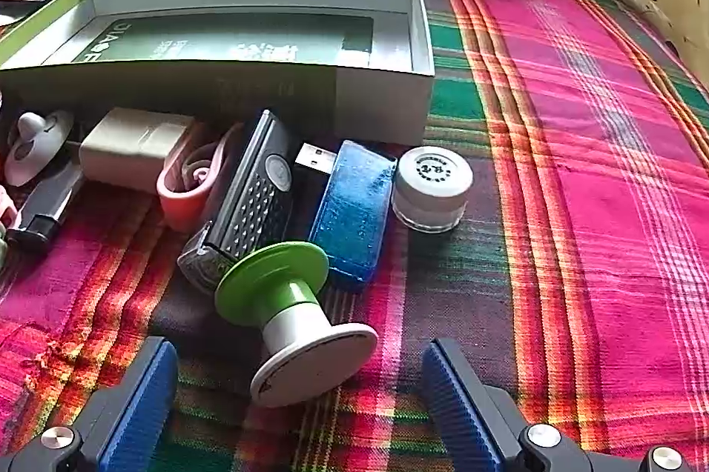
Input: If the small white jar stays put, which way does the USB plug go to reach it, right or left?
[A] left
[B] right
Output: [B]
Input: What vertical direction in the picture is the USB plug from the spool, up or down?
[A] down
[B] up
Output: [B]
Input: To bring the spool to the small white jar, should the robot move it toward the left or the right side of the image?
[A] left
[B] right
Output: [B]
Input: Hey, how would you shift the spool at pixel (x=298, y=317) so it ends up where the blue case at pixel (x=354, y=210) is? Use the camera's left/right, up/down and forward/back.
[A] right by 1.8 cm; up by 2.7 cm; forward by 3.7 cm
[B] right by 1.8 cm; down by 2.7 cm; forward by 3.7 cm
Output: [A]
Input: Along the camera's depth axis, is the spool closer or farther than the USB plug?
[A] farther
[B] closer
Output: [B]
